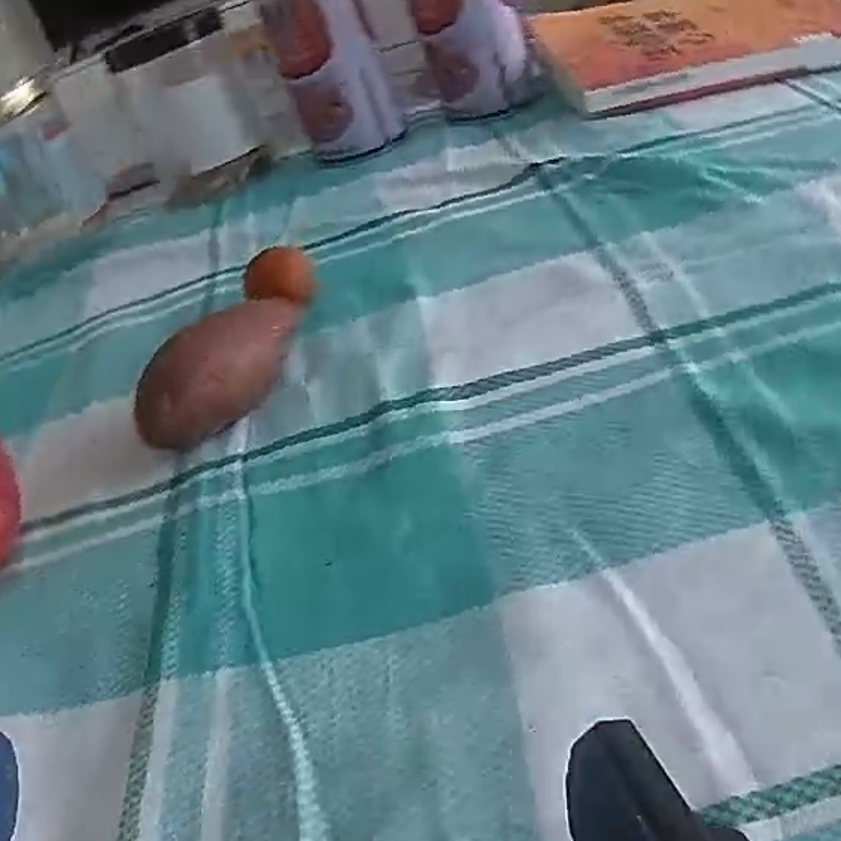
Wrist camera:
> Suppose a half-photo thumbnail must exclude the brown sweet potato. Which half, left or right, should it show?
right
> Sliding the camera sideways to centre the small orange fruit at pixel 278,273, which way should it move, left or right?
left
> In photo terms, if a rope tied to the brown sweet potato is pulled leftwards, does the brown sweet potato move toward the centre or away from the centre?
away from the centre
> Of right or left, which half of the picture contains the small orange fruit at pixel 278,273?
left
